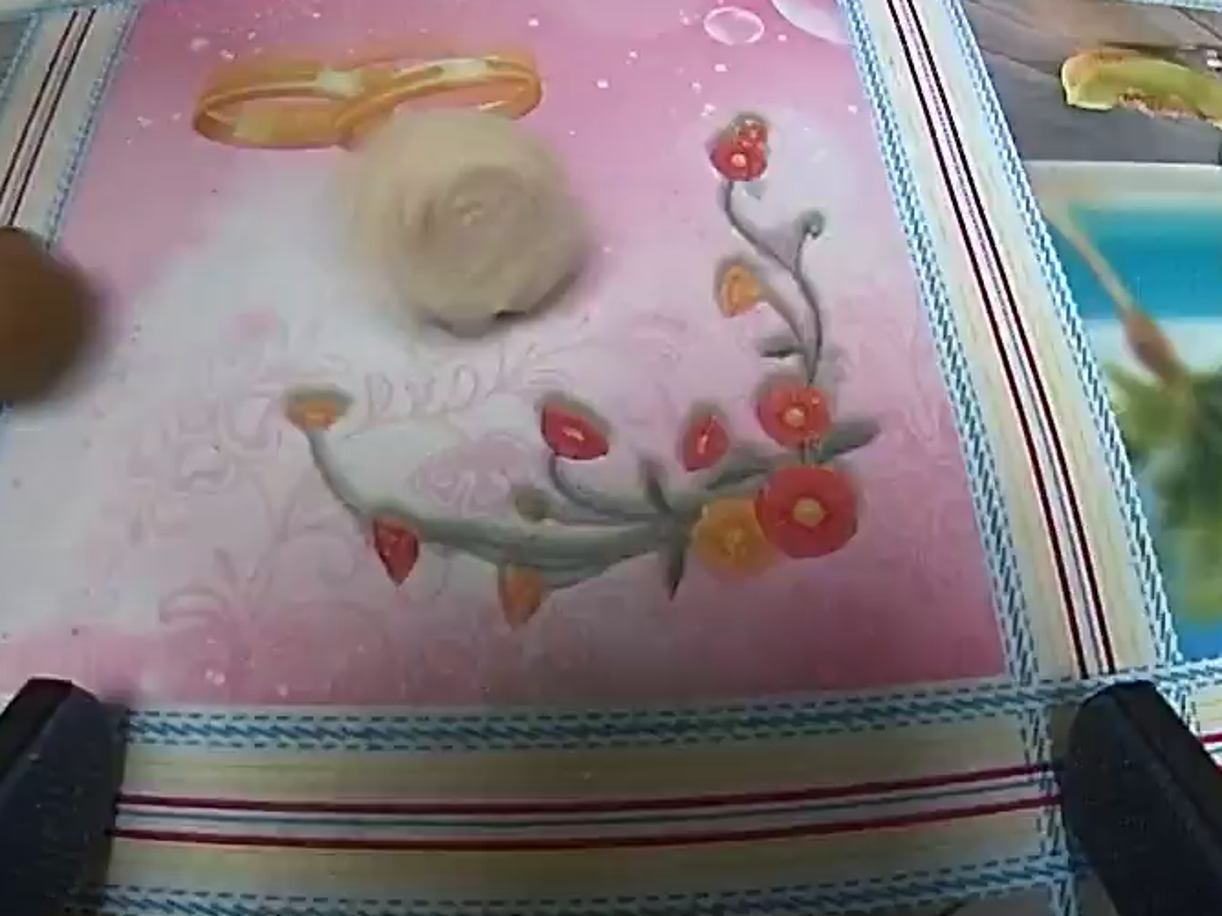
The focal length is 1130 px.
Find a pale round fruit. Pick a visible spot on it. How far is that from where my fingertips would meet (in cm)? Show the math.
Where the fingertips would meet: at (596, 689), depth ≈ 12.9 cm
Pale round fruit: at (460, 224), depth ≈ 15.3 cm
Ahead = object depth - fingertip depth = 15.3 - 12.9 = 2.4 cm
Right of the fingertips ≈ -1.8 cm
Down from the fingertips ≈ -5.8 cm
Straight-line distance = √(ahead² + right² + down²) = √(2.4² + (-1.8)² + (-5.8)²) = 6.5 cm
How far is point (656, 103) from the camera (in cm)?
16.8
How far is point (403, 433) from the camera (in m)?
0.13
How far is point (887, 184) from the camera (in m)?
0.16
